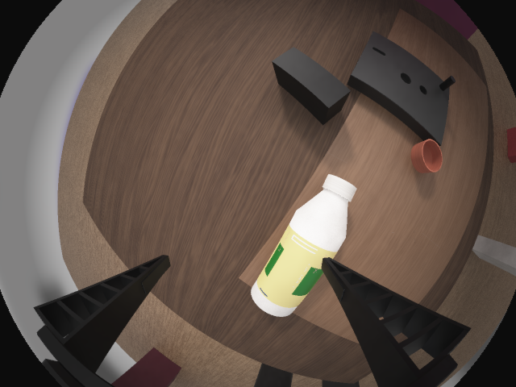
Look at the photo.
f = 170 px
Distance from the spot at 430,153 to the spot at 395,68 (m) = 0.11
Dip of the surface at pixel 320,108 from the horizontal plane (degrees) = 90
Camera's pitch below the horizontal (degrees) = 76
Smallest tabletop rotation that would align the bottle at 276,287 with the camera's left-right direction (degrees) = 64
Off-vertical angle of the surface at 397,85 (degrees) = 90
